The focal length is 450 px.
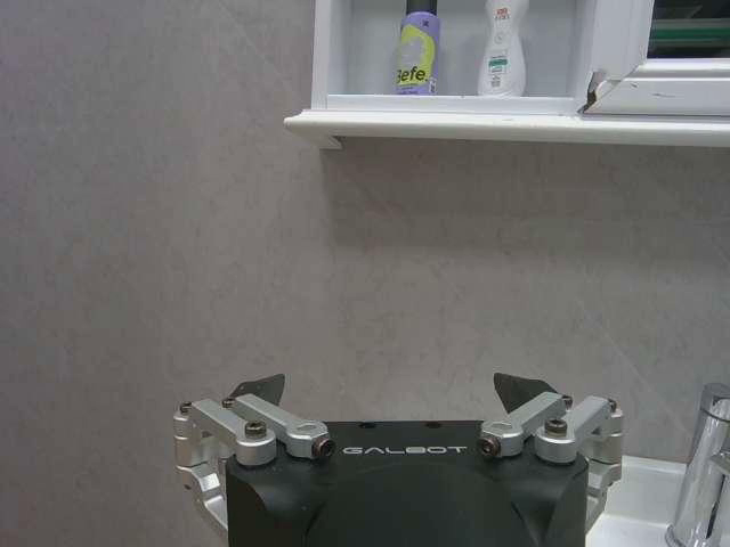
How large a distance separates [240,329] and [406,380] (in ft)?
0.78

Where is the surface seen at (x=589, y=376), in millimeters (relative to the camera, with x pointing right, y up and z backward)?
(270, -120, -541)

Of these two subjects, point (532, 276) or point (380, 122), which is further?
point (532, 276)

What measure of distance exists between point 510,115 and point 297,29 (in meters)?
0.30

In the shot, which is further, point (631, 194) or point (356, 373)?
point (356, 373)

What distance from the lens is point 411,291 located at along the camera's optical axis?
56.6cm

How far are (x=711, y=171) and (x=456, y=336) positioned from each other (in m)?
0.34

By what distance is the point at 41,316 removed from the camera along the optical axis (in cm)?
66.4

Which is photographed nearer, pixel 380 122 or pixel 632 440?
pixel 380 122

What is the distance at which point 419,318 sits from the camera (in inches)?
22.41

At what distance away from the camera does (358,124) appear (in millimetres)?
436

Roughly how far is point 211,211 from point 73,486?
0.51 m

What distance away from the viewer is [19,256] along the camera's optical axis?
25.88 inches

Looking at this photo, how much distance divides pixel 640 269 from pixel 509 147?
21.0cm

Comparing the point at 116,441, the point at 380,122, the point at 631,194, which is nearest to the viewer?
the point at 380,122

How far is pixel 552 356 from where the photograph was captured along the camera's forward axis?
546mm

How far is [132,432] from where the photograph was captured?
665 mm

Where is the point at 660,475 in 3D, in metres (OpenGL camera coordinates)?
(0.341, -0.230, -0.512)

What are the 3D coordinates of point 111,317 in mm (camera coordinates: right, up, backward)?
(-380, -56, -645)

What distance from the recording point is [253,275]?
0.60m

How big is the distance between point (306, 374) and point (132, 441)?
0.30 meters

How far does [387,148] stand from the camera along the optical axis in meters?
0.55

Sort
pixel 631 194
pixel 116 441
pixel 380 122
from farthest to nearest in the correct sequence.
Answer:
pixel 116 441
pixel 631 194
pixel 380 122
